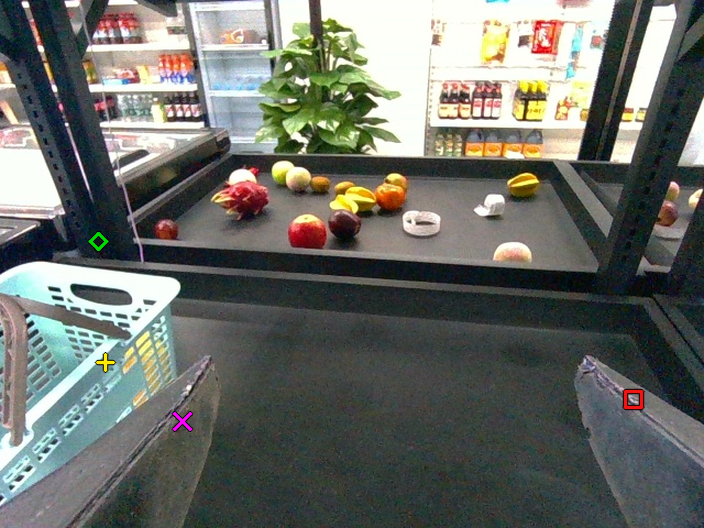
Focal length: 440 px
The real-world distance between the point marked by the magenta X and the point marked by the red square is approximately 8.5 centimeters.
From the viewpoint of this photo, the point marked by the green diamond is 95.2 centimeters away.
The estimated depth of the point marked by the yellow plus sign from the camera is 48.3 centimeters.
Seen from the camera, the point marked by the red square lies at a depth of 8.2 centimeters.
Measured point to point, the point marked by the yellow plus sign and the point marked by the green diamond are 57.1 centimeters apart.
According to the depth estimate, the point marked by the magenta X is 8.2 centimeters from the camera.
